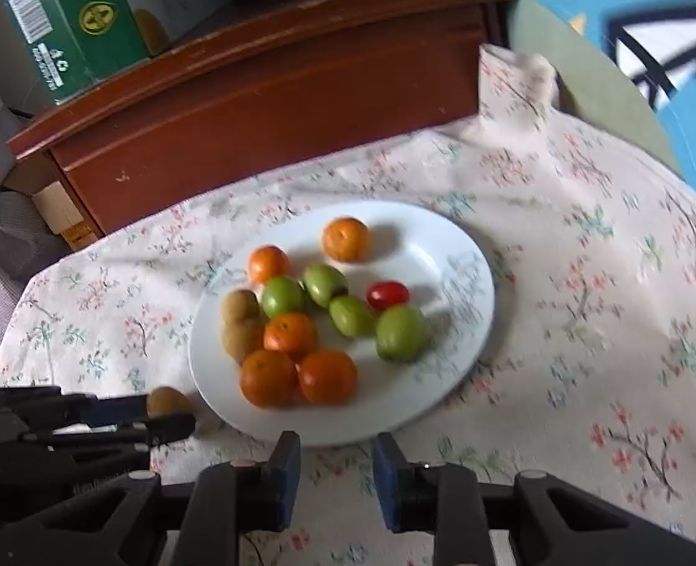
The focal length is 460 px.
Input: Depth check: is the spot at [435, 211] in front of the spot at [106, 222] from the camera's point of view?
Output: Yes.
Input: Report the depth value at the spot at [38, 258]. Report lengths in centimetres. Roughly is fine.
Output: Around 58 centimeters.
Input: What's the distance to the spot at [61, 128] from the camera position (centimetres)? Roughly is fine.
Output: Around 35 centimeters.
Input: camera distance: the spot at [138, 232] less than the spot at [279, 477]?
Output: No.
